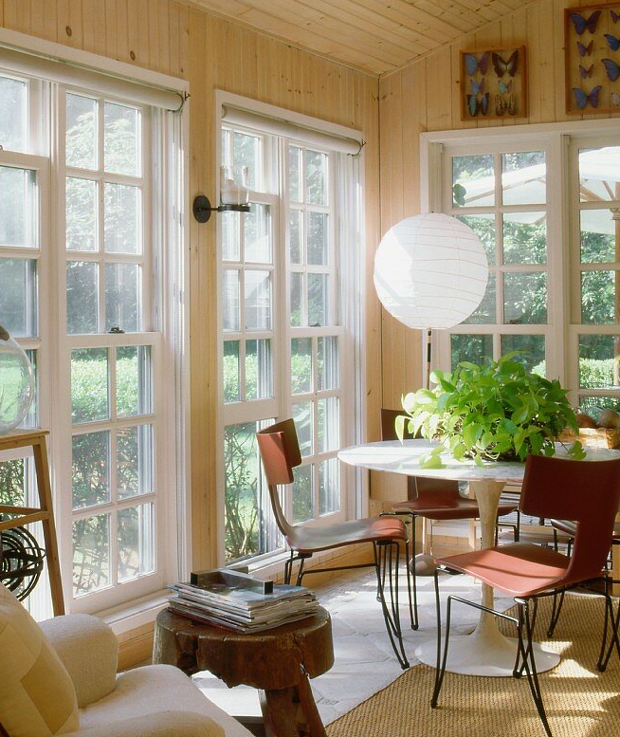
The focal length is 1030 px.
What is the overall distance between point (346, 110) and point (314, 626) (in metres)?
3.51

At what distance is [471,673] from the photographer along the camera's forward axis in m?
3.81

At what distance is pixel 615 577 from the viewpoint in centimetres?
469

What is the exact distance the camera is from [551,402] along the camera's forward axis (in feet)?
12.3

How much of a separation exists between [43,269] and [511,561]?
1.96 meters

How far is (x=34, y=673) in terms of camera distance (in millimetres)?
1796

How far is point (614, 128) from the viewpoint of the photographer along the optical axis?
17.6 feet

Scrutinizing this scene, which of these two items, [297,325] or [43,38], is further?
[297,325]

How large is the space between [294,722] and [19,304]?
176 cm

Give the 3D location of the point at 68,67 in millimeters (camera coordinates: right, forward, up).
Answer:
(-862, 3681, 1072)

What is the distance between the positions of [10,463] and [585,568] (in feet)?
6.46

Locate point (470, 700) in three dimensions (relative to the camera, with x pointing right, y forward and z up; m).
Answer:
(0.56, 3.57, -1.16)

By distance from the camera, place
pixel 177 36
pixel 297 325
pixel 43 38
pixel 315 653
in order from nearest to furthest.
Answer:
pixel 315 653, pixel 43 38, pixel 177 36, pixel 297 325

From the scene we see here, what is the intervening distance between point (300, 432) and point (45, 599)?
1.95m

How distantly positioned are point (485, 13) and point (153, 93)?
2.17 metres

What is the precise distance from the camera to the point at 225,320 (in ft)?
15.4

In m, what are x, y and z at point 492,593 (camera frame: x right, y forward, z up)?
(0.72, 4.03, -0.88)

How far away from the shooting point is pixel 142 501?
420cm

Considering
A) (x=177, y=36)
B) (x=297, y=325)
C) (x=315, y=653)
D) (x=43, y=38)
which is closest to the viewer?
(x=315, y=653)

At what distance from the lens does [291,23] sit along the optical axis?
4841mm

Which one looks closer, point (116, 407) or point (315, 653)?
point (315, 653)

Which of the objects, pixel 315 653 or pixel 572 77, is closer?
pixel 315 653

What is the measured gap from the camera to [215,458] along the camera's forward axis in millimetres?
4493
